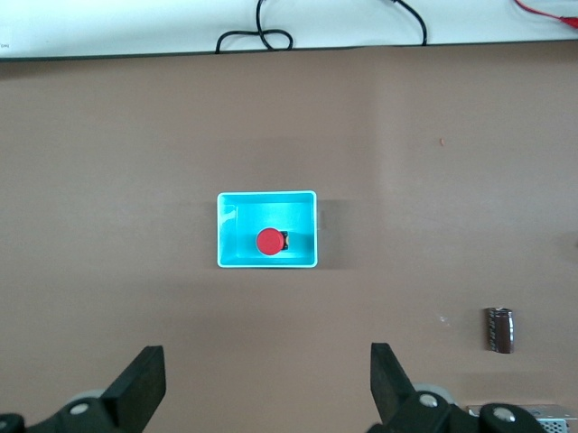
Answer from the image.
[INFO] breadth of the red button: 38 millimetres
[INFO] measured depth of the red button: 489 millimetres
